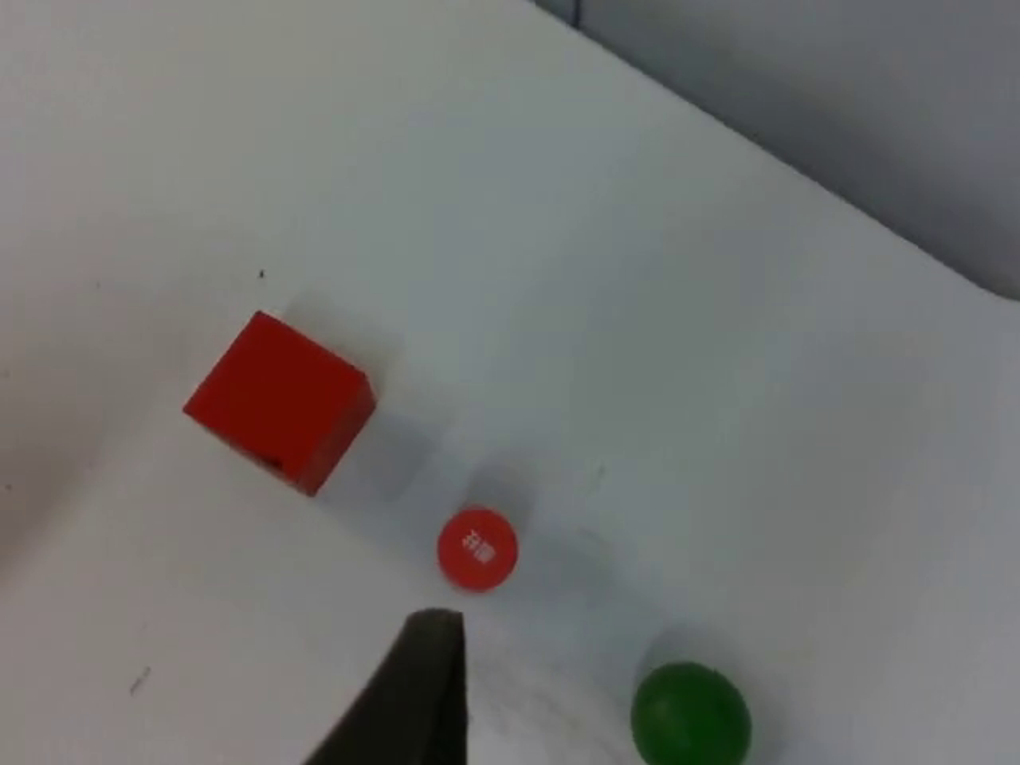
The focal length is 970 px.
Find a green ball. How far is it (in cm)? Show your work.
Pixel: (689, 713)
Edges: (631, 714), (749, 714)
Apparent span = 749 − 631 = 118 px
Actual span ≈ 4.3 cm
Distance = focal length × actual span / apparent span = 970 × 4.3 / 118 = 35.3 cm
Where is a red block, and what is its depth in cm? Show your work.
Pixel: (281, 397)
Edges: (248, 455), (320, 346)
Apparent span = √((320 − 248)² + (455 − 346)²) = 131 px
Actual span ≈ 4.9 cm
Distance = focal length × actual span / apparent span = 970 × 4.9 / 131 = 36.3 cm
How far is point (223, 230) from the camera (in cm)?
43.6
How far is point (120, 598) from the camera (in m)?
0.390
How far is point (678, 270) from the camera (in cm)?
44.5
